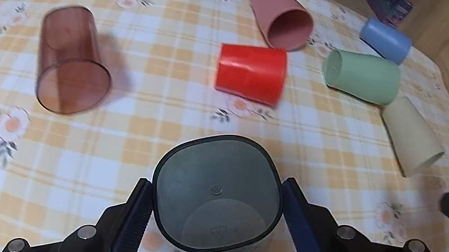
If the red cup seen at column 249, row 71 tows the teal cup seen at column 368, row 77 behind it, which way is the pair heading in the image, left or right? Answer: left
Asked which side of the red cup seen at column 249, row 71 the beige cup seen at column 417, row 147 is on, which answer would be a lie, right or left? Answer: left
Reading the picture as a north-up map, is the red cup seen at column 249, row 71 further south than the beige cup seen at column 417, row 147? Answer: no
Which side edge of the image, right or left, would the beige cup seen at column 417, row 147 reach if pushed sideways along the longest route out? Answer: left
